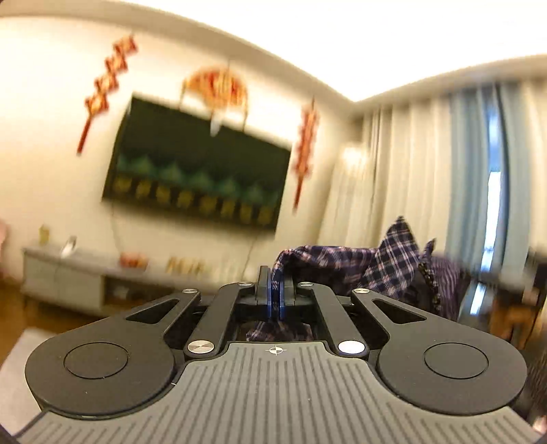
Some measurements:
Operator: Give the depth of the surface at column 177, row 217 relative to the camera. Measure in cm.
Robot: approximately 187.0 centimeters
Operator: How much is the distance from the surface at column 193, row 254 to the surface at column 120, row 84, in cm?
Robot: approximately 154.1 centimeters
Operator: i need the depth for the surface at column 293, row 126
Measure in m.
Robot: approximately 2.427 meters
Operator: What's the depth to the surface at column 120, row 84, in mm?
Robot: approximately 1564 millimeters
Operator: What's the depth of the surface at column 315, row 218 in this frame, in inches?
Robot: approximately 103.0 inches
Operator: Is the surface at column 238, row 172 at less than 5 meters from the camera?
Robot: yes
